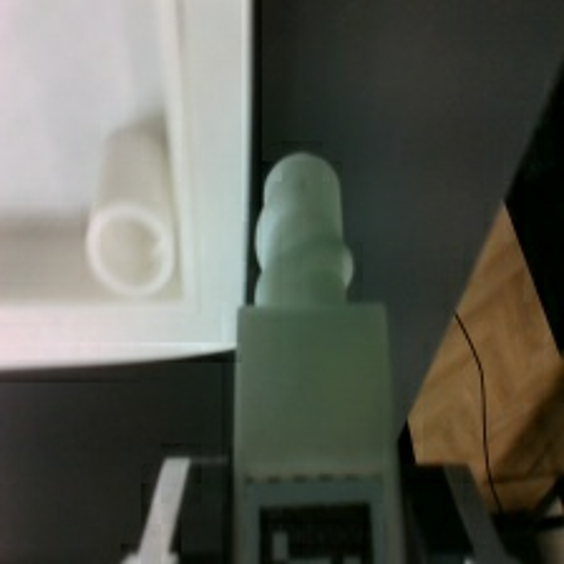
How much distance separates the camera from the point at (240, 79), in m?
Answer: Close to 0.136 meters.
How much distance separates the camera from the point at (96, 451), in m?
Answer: Close to 0.277 meters.
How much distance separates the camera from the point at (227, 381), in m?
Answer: Close to 0.263 meters.
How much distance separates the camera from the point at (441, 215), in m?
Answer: Close to 0.224 meters.
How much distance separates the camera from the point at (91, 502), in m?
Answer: Close to 0.307 meters.
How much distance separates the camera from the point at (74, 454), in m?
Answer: Close to 0.273 meters.
